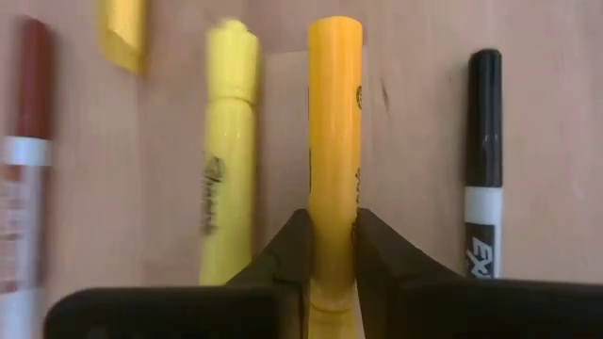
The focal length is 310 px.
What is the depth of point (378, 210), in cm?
11.1
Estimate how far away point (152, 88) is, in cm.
11.9
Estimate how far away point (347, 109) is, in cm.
9.1
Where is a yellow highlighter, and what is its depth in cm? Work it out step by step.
Pixel: (335, 32)
Edge pixels: (309, 177), (358, 178)
Apparent span = √((358 − 309)² + (178 − 177)²) = 49 px
True span ≈ 1.5 cm
Depth = focal length × true span / apparent span = 310 × 1.5 / 49 = 9.5 cm
